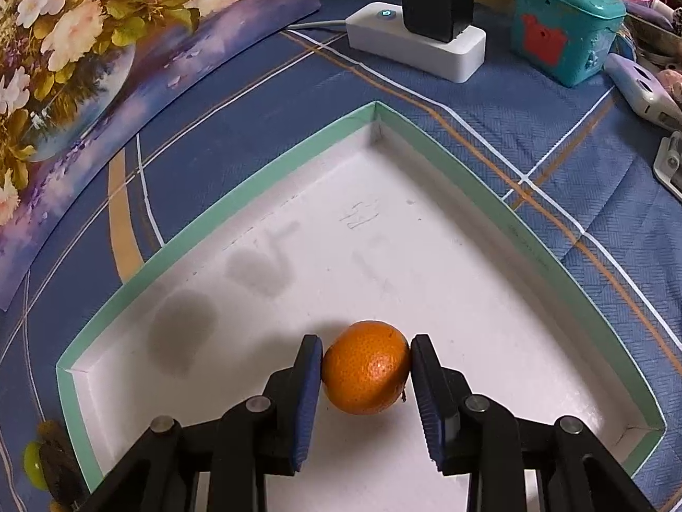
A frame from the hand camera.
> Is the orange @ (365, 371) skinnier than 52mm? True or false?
true
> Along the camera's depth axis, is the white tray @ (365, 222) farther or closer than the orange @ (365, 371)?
farther
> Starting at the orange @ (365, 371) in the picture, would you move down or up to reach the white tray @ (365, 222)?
up
